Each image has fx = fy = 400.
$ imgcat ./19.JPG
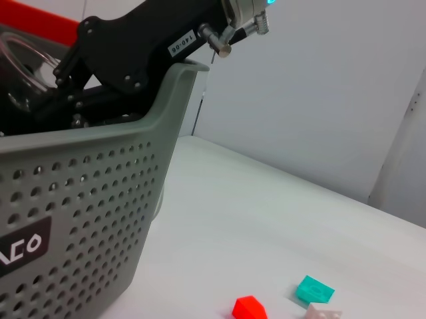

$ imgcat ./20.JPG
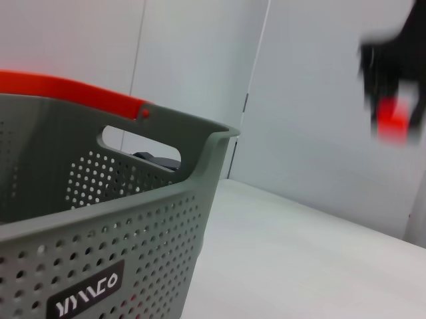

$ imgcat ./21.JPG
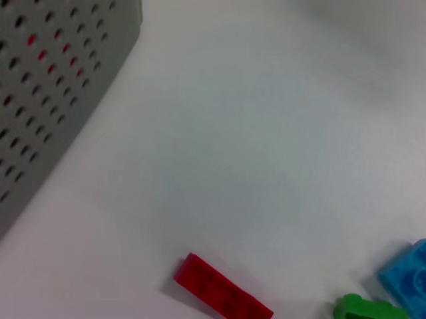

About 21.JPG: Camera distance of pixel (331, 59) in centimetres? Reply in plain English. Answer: Approximately 24.5 centimetres.
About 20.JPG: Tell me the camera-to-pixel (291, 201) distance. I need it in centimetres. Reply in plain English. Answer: 90.0 centimetres or so.
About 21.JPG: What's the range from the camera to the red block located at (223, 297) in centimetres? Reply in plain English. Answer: Looks like 19.9 centimetres.
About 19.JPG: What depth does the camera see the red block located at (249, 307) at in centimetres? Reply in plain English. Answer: Roughly 32.5 centimetres from the viewpoint.
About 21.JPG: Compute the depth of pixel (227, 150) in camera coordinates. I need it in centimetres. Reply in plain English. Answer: Roughly 22.5 centimetres from the viewpoint.
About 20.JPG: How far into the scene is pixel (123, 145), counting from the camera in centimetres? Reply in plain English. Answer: About 61.5 centimetres.
